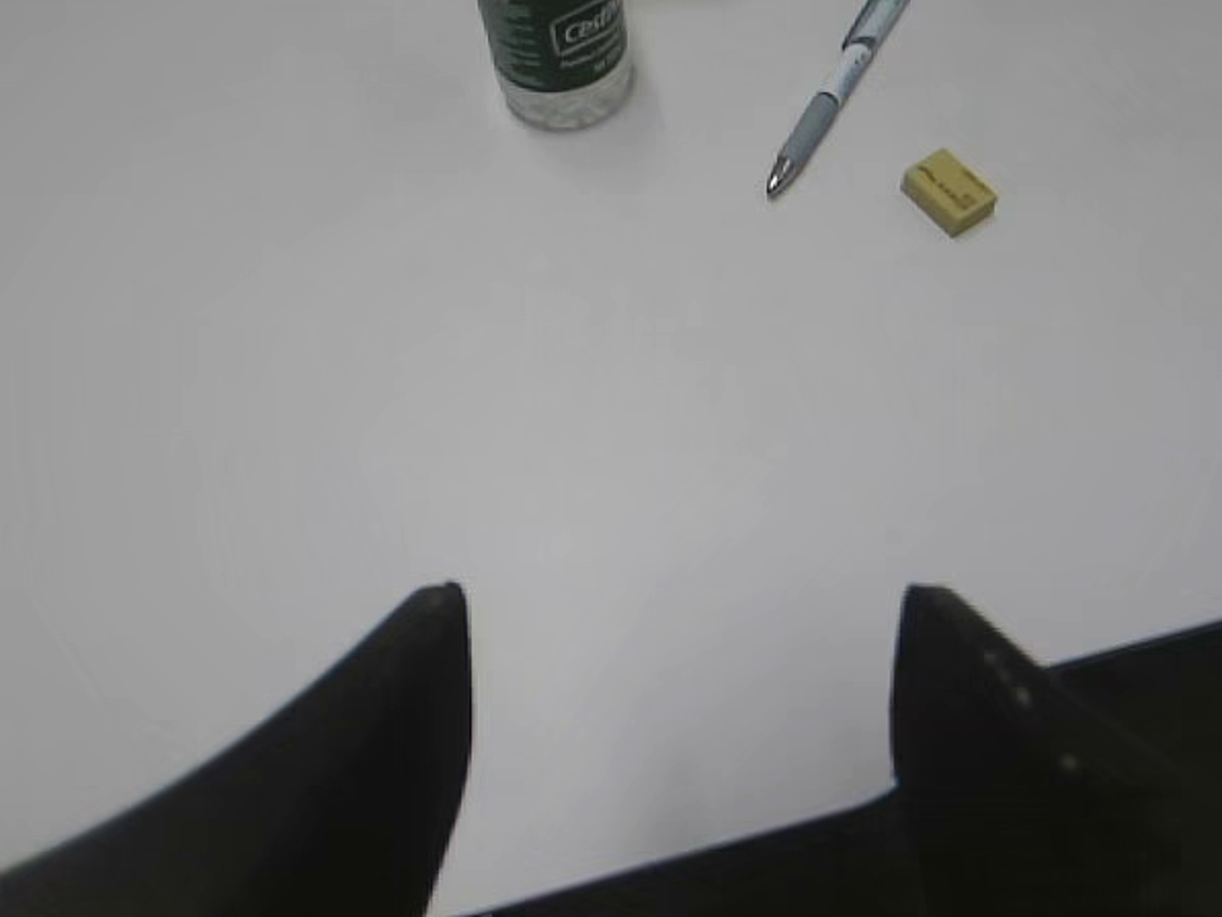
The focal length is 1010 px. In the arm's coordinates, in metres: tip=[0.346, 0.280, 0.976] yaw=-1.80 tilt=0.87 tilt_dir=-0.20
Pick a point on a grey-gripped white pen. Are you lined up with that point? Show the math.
Grey-gripped white pen: at (841, 83)
Going straight down, the gripper lands at: (691, 841)
Error right in the picture: about 0.067 m
Error up in the picture: about 0.296 m
Picture right, in the arm's axes = (cos(yaw), sin(yaw)) = (cos(-1.80), sin(-1.80)) = (-0.227, -0.974)
Picture up, in the arm's axes = (-sin(yaw), cos(yaw)) = (0.974, -0.227)
Move = error right * picture right + error up * picture up = 0.067 * (-0.227, -0.974) + 0.296 * (0.974, -0.227) = (0.273, -0.132) m
Goal = tip + move = (0.346, 0.280) + (0.273, -0.132) = (0.619, 0.148) m
Length of the move = sqrt(0.273^2 + (-0.132)^2) = 0.303 m
Lined up (within 0.02 m)? 0.303 >= 0.02, so no
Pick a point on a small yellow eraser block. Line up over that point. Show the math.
Small yellow eraser block: at (950, 191)
Going straight down, the gripper lands at: (691, 841)
Error right in the picture: about 0.104 m
Error up in the picture: about 0.235 m
Picture right, in the arm's axes = (cos(yaw), sin(yaw)) = (cos(-1.80), sin(-1.80)) = (-0.227, -0.974)
Picture up, in the arm's axes = (-sin(yaw), cos(yaw)) = (0.974, -0.227)
Move = error right * picture right + error up * picture up = 0.104 * (-0.227, -0.974) + 0.235 * (0.974, -0.227) = (0.205, -0.155) m
Goal = tip + move = (0.346, 0.280) + (0.205, -0.155) = (0.551, 0.125) m
Length of the move = sqrt(0.205^2 + (-0.155)^2) = 0.257 m
Lined up before moving (within 0.02 m)? 0.257 >= 0.02, so no
